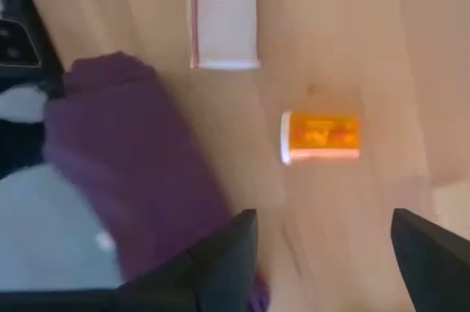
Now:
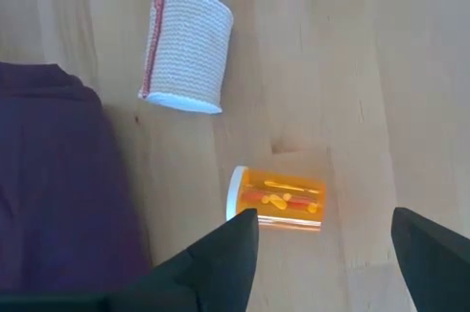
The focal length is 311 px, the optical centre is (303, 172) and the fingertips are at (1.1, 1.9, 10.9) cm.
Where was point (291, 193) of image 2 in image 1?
[329, 129]
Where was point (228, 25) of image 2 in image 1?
out of view
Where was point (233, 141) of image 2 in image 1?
[274, 89]
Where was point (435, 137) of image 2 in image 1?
[454, 62]
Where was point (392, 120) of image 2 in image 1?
[413, 50]
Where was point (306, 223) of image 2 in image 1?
[345, 152]
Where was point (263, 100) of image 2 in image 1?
[294, 49]
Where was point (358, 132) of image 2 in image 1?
[382, 65]
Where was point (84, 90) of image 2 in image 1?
[145, 69]
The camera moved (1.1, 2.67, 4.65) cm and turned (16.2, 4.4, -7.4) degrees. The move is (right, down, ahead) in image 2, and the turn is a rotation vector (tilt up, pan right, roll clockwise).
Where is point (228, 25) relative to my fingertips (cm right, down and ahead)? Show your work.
Match in image 1: out of view, so can't triangulate
Depth ≈ 22.8 cm
Right of the camera = (x - centre x) × depth / focal length = (228 - 303) × 22.8 / 311 = -5.5 cm
Down from the camera = (y - centre y) × depth / focal length = (25 - 172) × 22.8 / 311 = -10.8 cm
Offset = (right, down, depth) - fingertips = (-5.5, -10.8, 22.8) - (1.1, 1.9, 10.9) = (-6.6, -12.7, 11.9) cm
Between the fingers? no
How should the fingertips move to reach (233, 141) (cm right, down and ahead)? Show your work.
Match in image 1: (274, 89)
Lens distortion: small
Without the rotation = (274, 89) rotated by (-16.2, -4.4, 7.4) degrees = (256, 174)
Disparity in y = 174 - 141 = 33 px
Pixels from centre = 174 - 172 = 2 px
Depth = (focal length × move down - pixels from centre × move ahead) / disparity = (311 × 2.67 - 2 × 4.65) / 33 = (830.37 - 9.3) / 33 = 821.07 / 33 = 24.9 cm
Right of the camera = (x - centre x) × depth / focal length = (233 - 303) × 24.9 / 311 = -5.6 cm
Down from the camera = (y - centre y) × depth / focal length = (141 - 172) × 24.9 / 311 = -2.5 cm
Offset = (right, down, depth) - fingertips = (-5.6, -2.5, 24.9) - (1.1, 1.9, 10.9) = (-6.7, -4.4, 14.0) cm
Between the fingers? no
